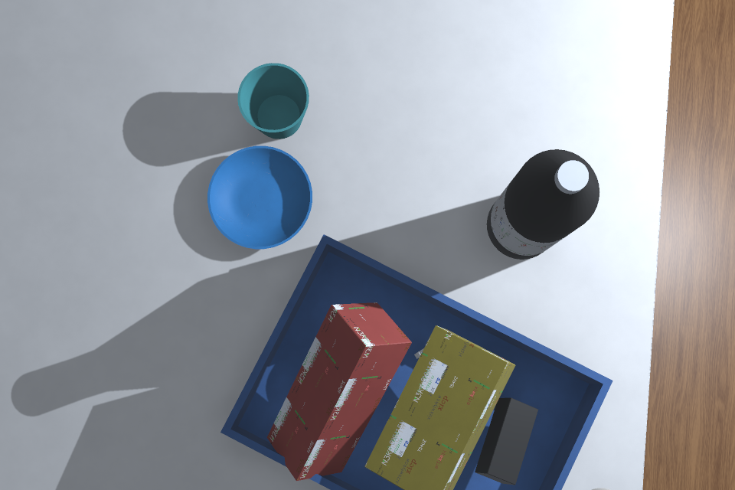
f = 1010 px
the depth at the bottle located at [543, 204]? Answer: Around 39.8 in
the depth at the bowl located at [259, 197]? Answer: Around 50.0 in
the depth at the block located at [506, 441]? Answer: Around 45.6 in
the depth at the box located at [338, 389]? Answer: Around 42.8 in
the depth at the surface at [384, 457]? Answer: Around 44.1 in
